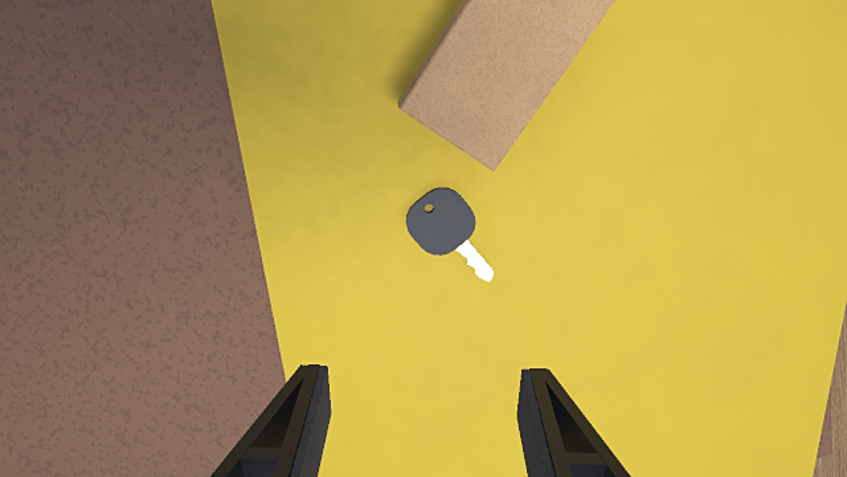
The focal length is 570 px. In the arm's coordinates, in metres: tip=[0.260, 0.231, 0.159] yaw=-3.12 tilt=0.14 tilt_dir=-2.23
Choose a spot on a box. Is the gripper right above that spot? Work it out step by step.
Box: pixel (496, 69)
Where the gripper would land: (398, 198)
Error right in the image ≈ 0.036 m
Error up in the image ≈ 0.055 m
Image right, in the arm's axes = (cos(yaw), sin(yaw)) = (cos(-3.12), sin(-3.12)) = (-1.000, -0.022)
Image up, in the arm's axes = (-sin(yaw), cos(yaw)) = (0.022, -1.000)
Move = error right · image right + error up · image up = 0.036 · (-1.000, -0.022) + 0.055 · (0.022, -1.000) = (-0.035, -0.056) m
New position = tip + move = (0.260, 0.231) + (-0.035, -0.056) = (0.225, 0.175) m
Length of the move = √((-0.035)² + (-0.056)²) = 0.066 m
Lined up (within 0.02 m)? 0.066 ≥ 0.02, so no
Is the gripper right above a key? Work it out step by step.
Key: pixel (446, 227)
Where the gripper would land: (398, 198)
Error right in the image ≈ 0.022 m
Error up in the image ≈ -0.012 m
Image right, in the arm's axes = (cos(yaw), sin(yaw)) = (cos(-3.12), sin(-3.12)) = (-1.000, -0.022)
Image up, in the arm's axes = (-sin(yaw), cos(yaw)) = (0.022, -1.000)
Move = error right · image right + error up · image up = 0.022 · (-1.000, -0.022) + (-0.012) · (0.022, -1.000) = (-0.022, 0.012) m
New position = tip + move = (0.260, 0.231) + (-0.022, 0.012) = (0.238, 0.243) m
Length of the move = √((-0.022)² + 0.012²) = 0.025 m
Lined up (within 0.02 m)? 0.025 ≥ 0.02, so no
